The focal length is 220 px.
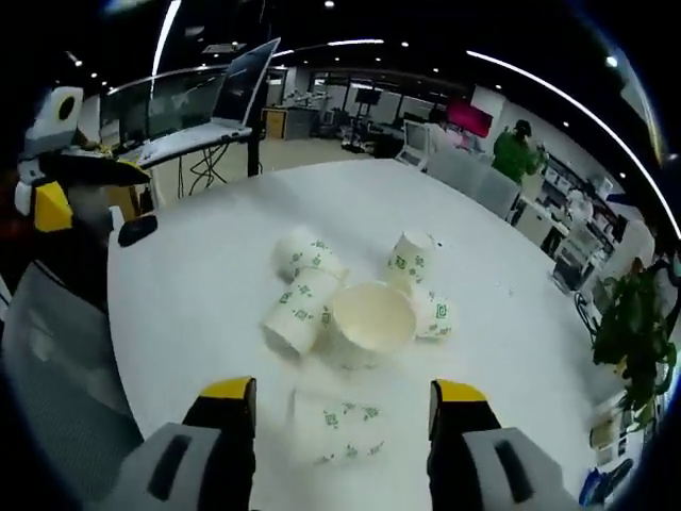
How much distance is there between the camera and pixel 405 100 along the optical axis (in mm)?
3752

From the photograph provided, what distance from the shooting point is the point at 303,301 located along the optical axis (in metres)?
0.214

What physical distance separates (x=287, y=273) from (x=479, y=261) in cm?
44.0

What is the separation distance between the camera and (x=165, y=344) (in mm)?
196

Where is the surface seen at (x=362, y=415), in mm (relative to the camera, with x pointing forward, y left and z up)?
(145, -16, -110)

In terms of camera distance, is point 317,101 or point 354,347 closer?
point 354,347

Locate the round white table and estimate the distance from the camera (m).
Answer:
[202,293], 0.264 m

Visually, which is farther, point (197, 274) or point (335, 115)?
point (335, 115)

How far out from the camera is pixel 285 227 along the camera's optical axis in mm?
410

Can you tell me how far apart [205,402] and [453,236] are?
1.941 feet

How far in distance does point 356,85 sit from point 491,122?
3.795m

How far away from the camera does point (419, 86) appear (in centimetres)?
343.9

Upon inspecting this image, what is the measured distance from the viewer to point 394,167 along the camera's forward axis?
931mm

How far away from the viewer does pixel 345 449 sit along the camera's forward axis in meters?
0.124

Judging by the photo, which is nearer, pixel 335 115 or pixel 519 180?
pixel 519 180

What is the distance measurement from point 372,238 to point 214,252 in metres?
0.293

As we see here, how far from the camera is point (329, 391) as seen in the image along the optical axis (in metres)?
0.210

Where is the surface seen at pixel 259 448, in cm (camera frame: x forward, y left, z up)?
(14.9, 7.6, -16.4)
